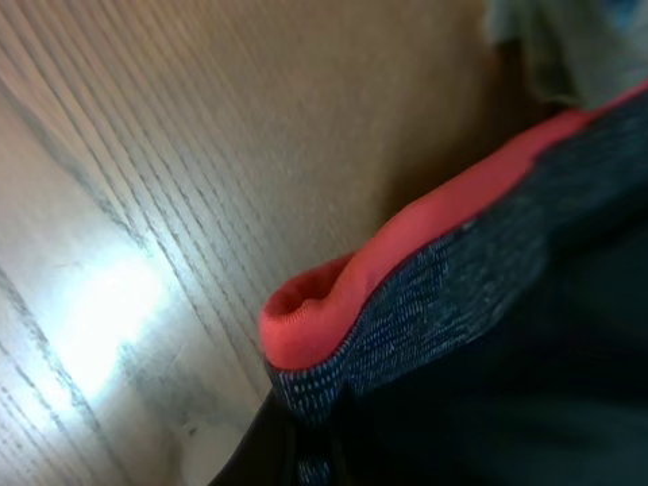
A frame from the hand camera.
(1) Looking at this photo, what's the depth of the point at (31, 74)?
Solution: Roughly 7.4 in.
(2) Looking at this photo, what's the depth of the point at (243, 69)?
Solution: Roughly 7.7 in.
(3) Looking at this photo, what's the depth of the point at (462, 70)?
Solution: Roughly 8.0 in.
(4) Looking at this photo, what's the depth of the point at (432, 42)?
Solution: Roughly 7.9 in.
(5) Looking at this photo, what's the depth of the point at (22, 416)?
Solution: Roughly 8.3 in.
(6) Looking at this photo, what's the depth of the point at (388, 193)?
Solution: Roughly 8.2 in.
